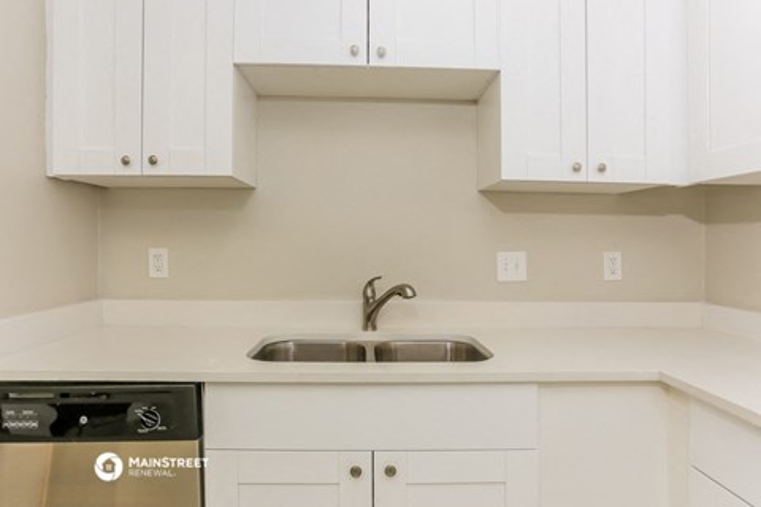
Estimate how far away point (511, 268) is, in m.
1.91
